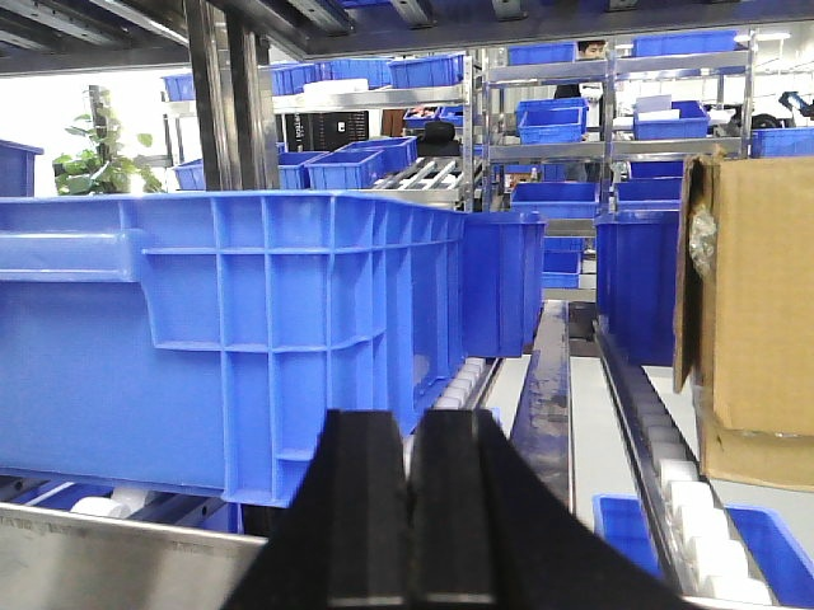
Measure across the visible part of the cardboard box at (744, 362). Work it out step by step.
Real size: about 19.8 cm
Edge pixels: (744, 160), (744, 481)
Apparent size = 481 - 160 = 321 px
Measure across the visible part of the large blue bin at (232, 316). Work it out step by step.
Real size: about 16.7 cm
Edge pixels: (232, 192), (232, 500)
Apparent size = 500 - 192 = 308 px
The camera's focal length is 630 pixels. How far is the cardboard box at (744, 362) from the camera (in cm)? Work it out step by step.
Depth = focal length * real size / apparent size = 630 * 19.8 / 321 = 38.9 cm
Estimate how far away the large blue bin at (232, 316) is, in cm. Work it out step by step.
Depth = focal length * real size / apparent size = 630 * 16.7 / 308 = 34.2 cm
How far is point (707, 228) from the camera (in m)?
0.387
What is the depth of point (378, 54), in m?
1.053
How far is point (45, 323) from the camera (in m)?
0.368
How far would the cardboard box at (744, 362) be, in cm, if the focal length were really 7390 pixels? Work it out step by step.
Depth = focal length * real size / apparent size = 7390 * 19.8 / 321 = 455.8 cm
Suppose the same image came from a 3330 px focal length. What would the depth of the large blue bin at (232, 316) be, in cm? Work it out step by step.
Depth = focal length * real size / apparent size = 3330 * 16.7 / 308 = 180.6 cm
